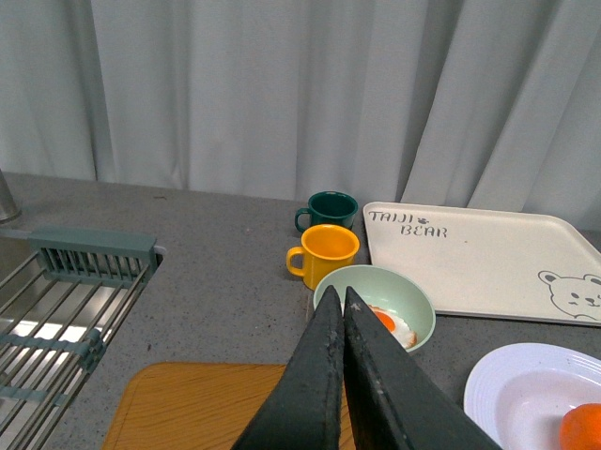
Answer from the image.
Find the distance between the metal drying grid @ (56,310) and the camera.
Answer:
Its depth is about 53.3 cm.
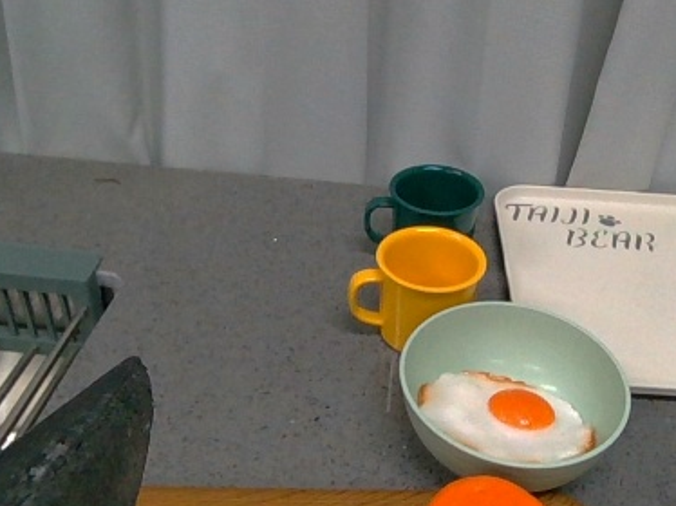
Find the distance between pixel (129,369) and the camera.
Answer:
Its depth is about 9.6 cm.
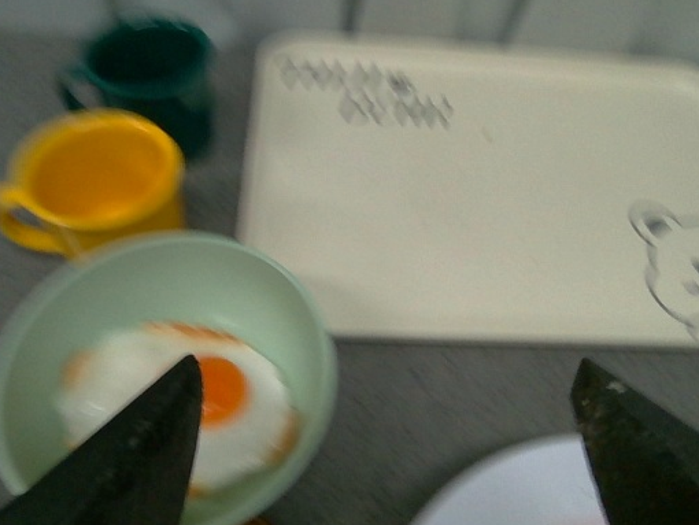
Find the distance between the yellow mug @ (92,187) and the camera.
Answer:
Its depth is about 29.3 cm.
